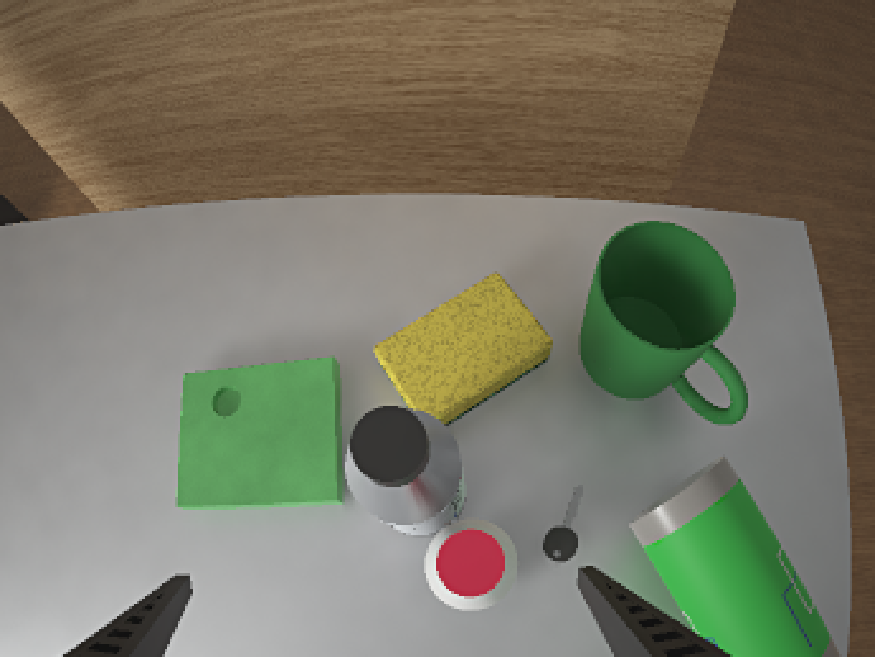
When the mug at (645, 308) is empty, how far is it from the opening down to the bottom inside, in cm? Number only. 8.1
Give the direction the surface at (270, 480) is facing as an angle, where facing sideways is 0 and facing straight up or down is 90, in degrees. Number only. 90
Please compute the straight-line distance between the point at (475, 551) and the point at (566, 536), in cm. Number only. 10.4
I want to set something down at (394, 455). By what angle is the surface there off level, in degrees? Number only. 0
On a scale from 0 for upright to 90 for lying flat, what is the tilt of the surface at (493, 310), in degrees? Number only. 90
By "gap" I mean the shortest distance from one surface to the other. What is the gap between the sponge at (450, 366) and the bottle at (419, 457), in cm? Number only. 1.0
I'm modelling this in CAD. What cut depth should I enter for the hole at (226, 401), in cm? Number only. 0.7
